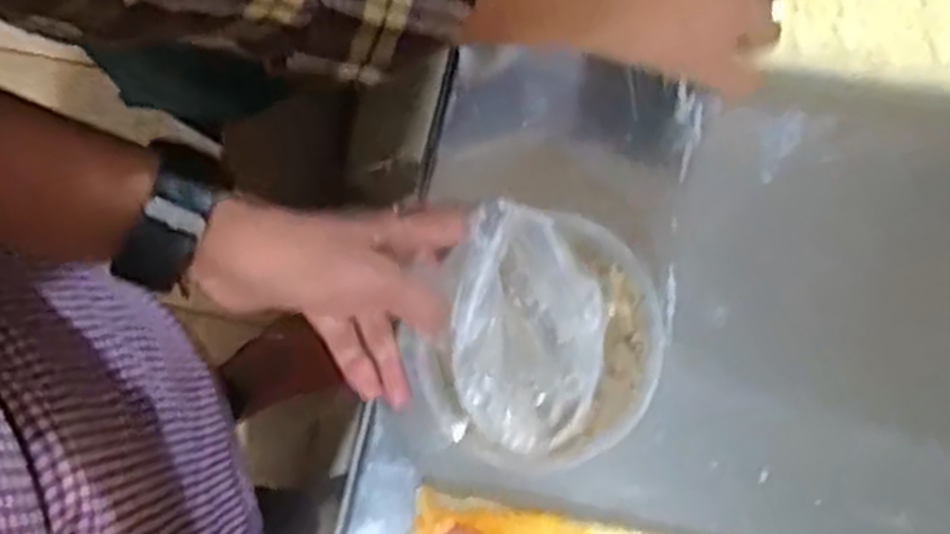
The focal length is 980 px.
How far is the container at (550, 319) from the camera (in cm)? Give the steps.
Edge pixels: (533, 206), (533, 471)
True size ≈ 11.8 cm
Size in pixels = 471 - 206 = 265 px
Depth = focal length * true size / size in pixels = 980 * 11.8 / 265 = 43.6 cm
